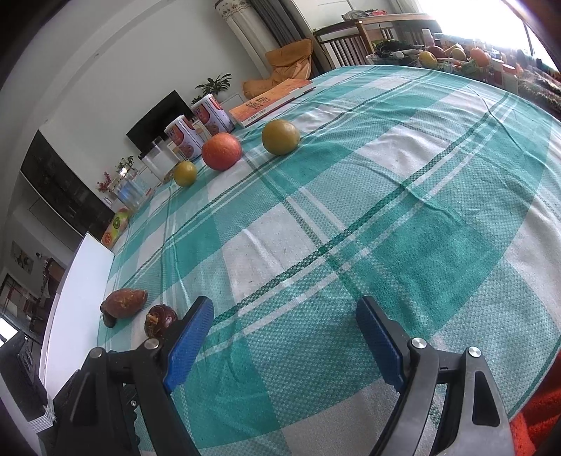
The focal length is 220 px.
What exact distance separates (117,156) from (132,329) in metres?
3.103

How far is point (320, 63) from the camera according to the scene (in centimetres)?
173.8

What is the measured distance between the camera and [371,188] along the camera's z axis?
16.7 cm

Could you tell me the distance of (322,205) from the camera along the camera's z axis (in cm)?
18.3

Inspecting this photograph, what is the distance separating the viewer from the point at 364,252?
138 mm

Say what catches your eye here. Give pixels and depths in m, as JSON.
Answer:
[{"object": "fruits", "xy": [222, 152], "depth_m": 0.308}]

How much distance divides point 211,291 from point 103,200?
3346 millimetres

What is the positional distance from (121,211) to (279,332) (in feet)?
2.087

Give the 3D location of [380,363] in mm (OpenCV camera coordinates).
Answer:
(41, 52, 75)

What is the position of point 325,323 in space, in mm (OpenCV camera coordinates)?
(25, 49, 121)

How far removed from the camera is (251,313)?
150 mm

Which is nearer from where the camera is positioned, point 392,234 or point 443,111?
point 392,234

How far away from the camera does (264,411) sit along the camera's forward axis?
3.99 inches

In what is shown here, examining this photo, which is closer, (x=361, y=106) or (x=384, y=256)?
(x=384, y=256)

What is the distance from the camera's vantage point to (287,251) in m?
0.171

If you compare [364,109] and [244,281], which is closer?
[244,281]

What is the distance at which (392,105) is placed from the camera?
0.233 m

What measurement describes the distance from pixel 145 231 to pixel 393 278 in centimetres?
43.8
